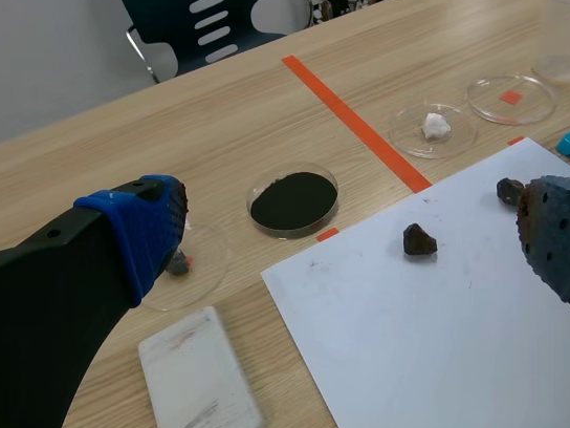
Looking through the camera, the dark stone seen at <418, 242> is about 32.4 centimeters away.
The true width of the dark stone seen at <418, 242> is 2.4 centimeters.
